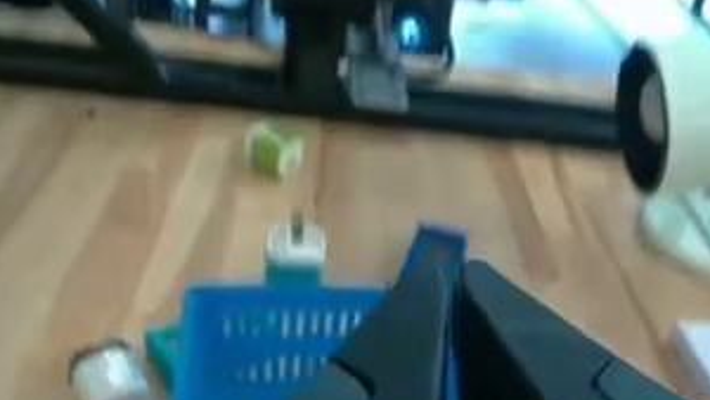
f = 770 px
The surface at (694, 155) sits 50.2 centimetres from the camera.
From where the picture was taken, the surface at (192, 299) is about 36.3 centimetres away.
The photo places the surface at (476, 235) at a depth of 54.1 centimetres.
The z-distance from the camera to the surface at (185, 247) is 49.0 centimetres.
